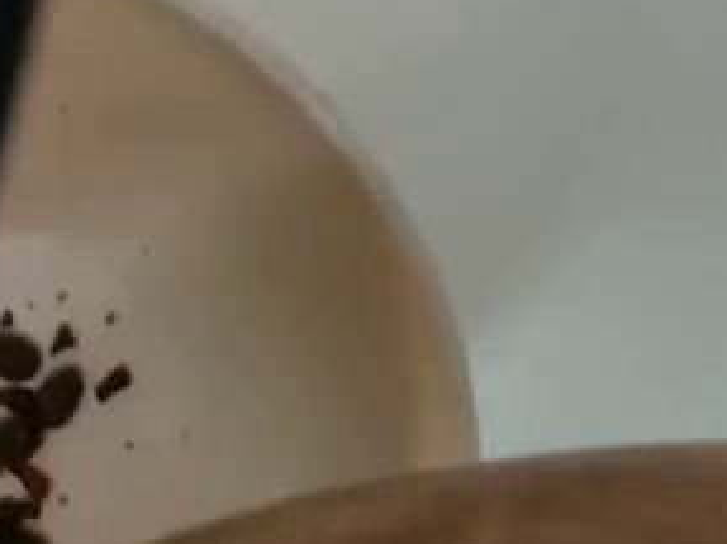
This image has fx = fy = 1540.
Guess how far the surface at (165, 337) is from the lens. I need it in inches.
13.3 inches

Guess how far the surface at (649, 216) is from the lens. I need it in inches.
13.7 inches

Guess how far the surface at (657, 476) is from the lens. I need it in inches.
4.4 inches

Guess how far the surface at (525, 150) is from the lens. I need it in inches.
13.7 inches

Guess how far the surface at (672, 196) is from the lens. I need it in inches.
13.7 inches

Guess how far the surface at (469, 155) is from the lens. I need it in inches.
13.6 inches

